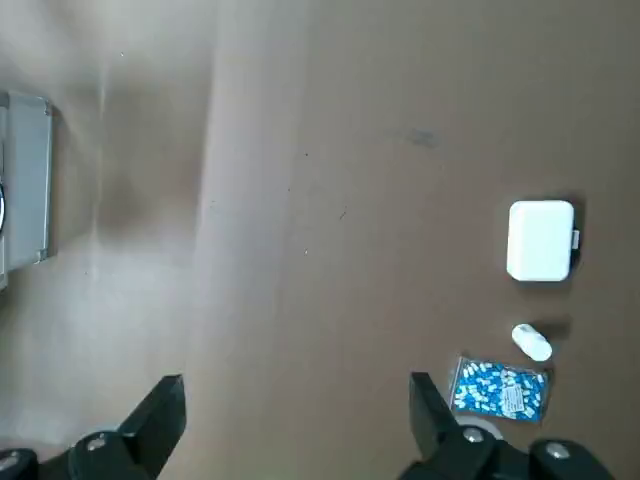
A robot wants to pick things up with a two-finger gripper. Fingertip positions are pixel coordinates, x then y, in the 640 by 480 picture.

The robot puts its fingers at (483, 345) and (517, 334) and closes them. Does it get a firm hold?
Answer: No

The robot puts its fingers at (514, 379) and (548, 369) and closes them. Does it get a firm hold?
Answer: No

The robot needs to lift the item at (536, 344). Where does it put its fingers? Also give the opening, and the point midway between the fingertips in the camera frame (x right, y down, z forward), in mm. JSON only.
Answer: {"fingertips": [[515, 354], [545, 328]], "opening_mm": 54, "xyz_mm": [294, 140, 540]}

